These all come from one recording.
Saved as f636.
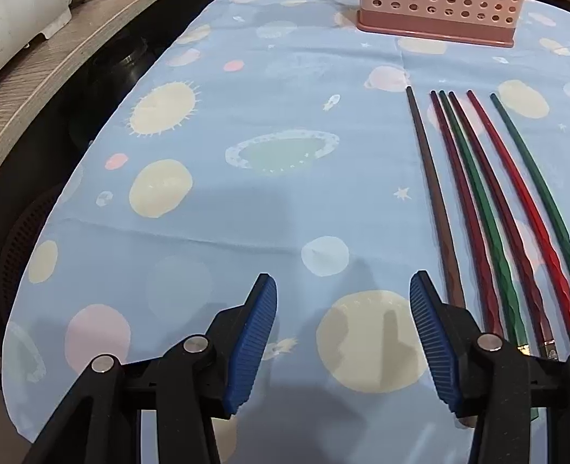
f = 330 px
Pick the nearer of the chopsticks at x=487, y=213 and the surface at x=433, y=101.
chopsticks at x=487, y=213

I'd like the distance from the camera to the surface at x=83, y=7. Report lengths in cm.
32.6

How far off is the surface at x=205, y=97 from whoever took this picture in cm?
25.8

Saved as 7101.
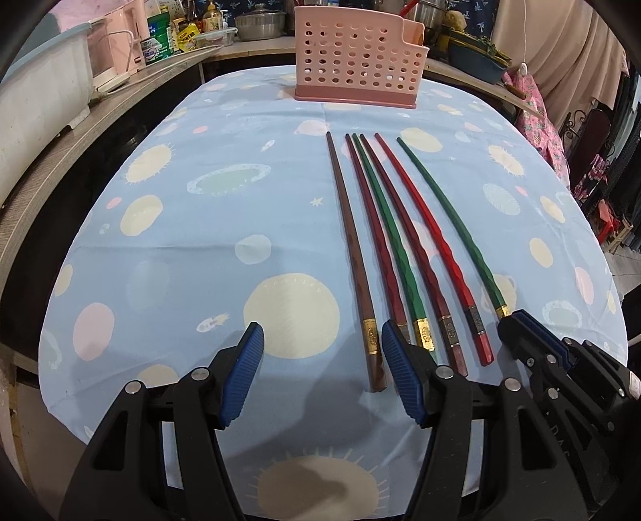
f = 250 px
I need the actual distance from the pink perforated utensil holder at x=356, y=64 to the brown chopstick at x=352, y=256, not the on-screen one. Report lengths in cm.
27.3

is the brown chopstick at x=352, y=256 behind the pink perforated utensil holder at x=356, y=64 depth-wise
no

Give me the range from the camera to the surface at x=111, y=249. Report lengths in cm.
15.1

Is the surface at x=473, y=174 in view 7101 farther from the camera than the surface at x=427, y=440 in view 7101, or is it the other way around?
surface at x=473, y=174 in view 7101

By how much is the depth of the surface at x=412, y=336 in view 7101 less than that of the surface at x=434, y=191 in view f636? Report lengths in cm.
5.4

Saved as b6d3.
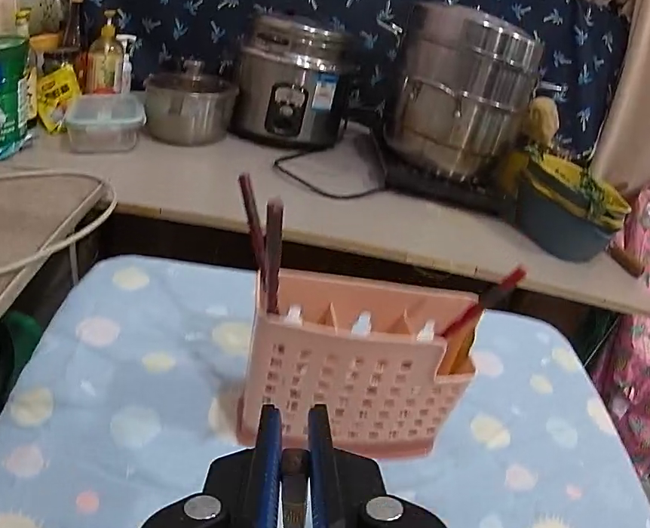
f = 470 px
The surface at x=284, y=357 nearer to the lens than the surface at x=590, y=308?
yes

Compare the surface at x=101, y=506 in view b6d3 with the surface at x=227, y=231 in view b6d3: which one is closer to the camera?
surface at x=101, y=506 in view b6d3

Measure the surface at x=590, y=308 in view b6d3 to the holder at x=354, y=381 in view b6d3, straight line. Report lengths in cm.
79.1

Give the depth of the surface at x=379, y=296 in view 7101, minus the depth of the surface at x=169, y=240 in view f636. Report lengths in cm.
-4.8

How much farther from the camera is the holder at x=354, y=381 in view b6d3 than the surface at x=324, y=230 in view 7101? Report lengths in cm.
16.7

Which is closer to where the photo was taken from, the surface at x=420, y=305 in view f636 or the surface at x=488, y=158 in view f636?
surface at x=420, y=305 in view f636

